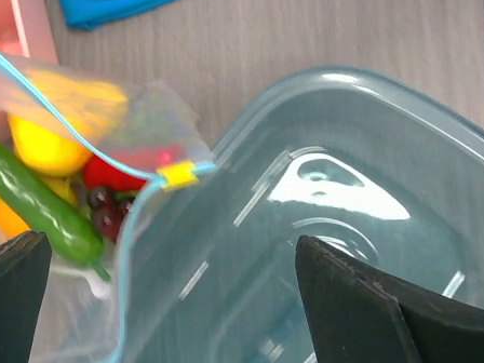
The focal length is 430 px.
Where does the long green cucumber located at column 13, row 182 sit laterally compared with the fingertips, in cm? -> 10.8 cm left
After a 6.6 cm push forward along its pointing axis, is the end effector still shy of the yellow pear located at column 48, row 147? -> yes
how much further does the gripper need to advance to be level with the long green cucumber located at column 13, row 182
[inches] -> 4.2 in
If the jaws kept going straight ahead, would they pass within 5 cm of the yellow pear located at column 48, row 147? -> no
